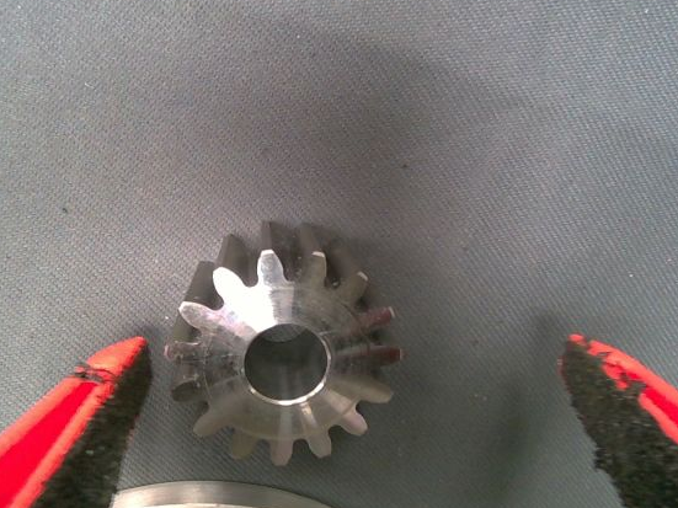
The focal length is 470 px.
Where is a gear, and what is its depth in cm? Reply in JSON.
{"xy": [275, 345], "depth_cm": 9.8}
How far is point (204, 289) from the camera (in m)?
0.083
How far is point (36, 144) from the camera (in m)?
0.090
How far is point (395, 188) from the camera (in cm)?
9.9
